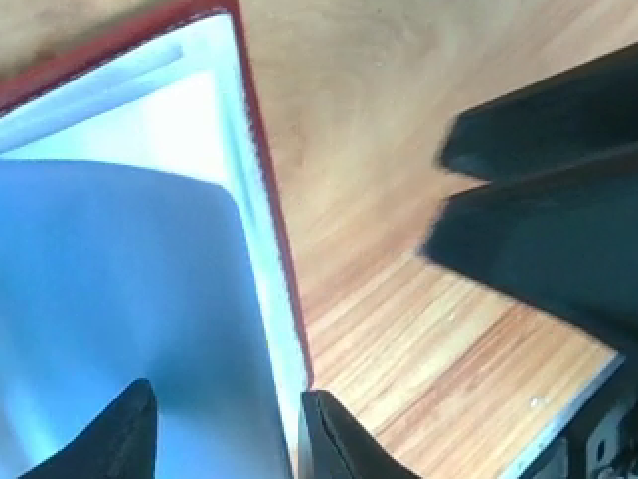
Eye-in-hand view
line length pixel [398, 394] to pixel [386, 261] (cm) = 5
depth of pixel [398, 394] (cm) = 25
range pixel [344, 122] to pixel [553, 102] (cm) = 5
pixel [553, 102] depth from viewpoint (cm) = 17
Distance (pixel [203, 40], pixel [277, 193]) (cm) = 4
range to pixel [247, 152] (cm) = 18
